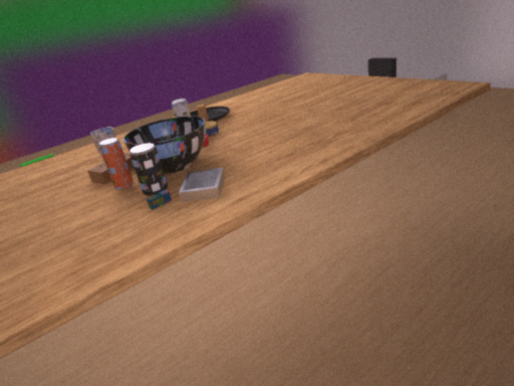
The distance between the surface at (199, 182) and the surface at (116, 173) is 22.9 cm.
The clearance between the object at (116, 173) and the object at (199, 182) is 17.1 cm.
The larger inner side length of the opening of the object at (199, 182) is 9.9 cm.
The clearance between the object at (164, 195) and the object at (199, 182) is 2.7 cm.
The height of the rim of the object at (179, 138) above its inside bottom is 11.2 cm.
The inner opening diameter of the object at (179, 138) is 22.9 cm.
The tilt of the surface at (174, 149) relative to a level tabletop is 76°.
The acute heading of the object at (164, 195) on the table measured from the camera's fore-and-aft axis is 51°.
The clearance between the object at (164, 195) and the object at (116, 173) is 16.6 cm.
